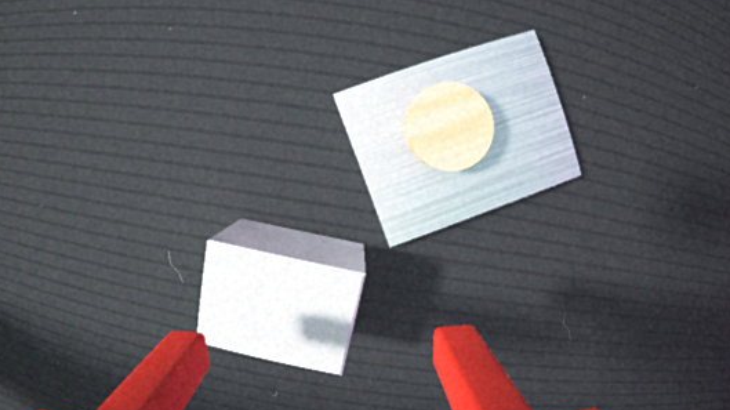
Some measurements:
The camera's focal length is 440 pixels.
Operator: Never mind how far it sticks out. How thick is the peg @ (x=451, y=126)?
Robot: 3.7 cm
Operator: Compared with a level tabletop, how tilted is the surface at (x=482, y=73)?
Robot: 0°
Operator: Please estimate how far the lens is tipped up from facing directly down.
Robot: 8°
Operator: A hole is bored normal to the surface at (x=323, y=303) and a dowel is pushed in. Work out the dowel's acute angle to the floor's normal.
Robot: 0°
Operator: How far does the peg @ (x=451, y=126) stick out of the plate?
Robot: 1.6 cm
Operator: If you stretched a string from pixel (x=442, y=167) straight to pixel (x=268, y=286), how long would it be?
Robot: 8.4 cm
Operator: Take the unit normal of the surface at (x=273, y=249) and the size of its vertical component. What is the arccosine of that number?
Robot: 89°
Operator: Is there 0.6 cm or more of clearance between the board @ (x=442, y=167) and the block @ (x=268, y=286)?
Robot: yes
